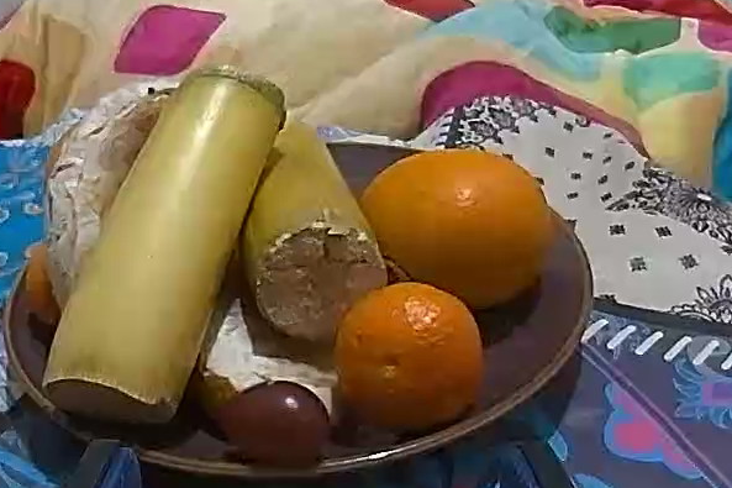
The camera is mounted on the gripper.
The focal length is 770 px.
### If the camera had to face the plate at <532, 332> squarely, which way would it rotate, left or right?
right

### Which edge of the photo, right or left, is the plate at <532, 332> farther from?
left

